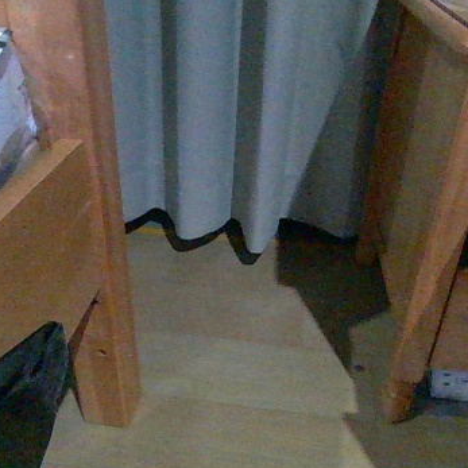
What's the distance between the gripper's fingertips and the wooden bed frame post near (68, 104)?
roughly 15.7 inches
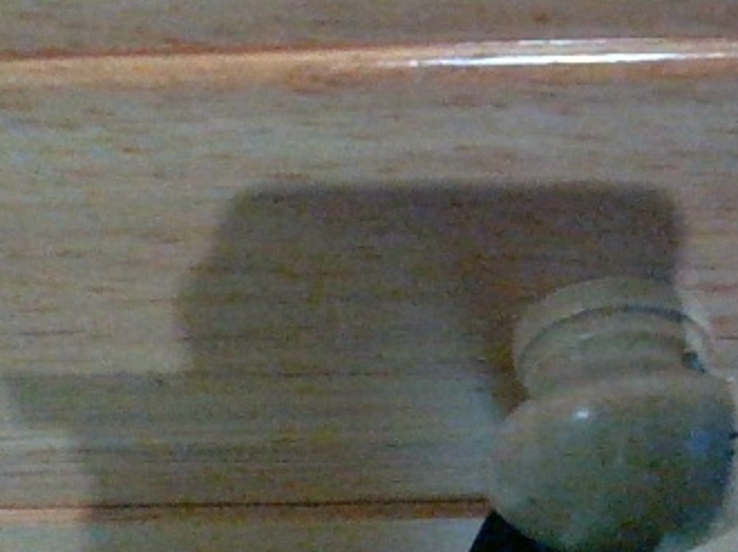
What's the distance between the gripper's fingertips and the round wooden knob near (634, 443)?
roughly 1.3 inches
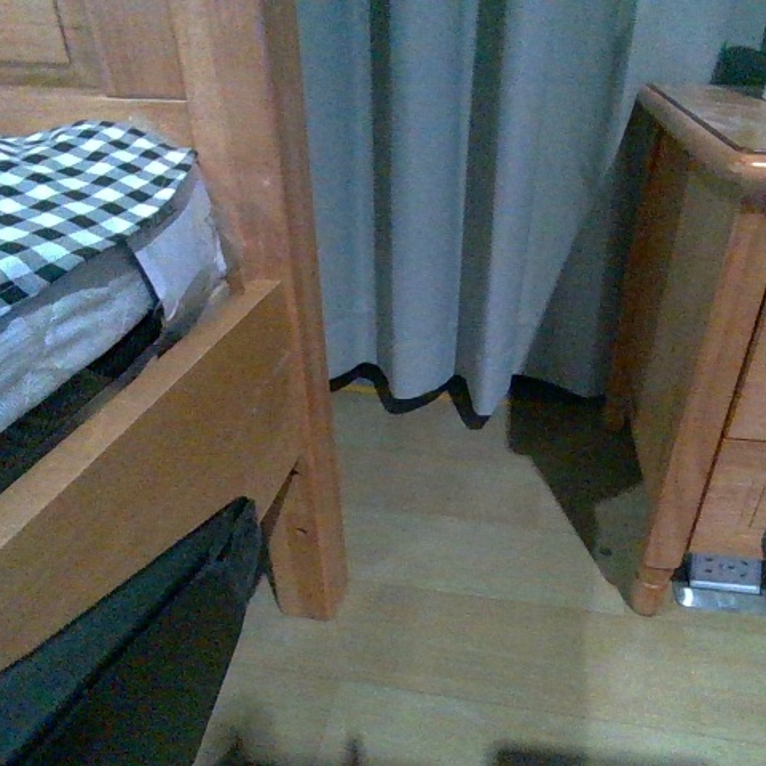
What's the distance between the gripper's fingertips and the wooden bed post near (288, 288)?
roughly 16.0 inches
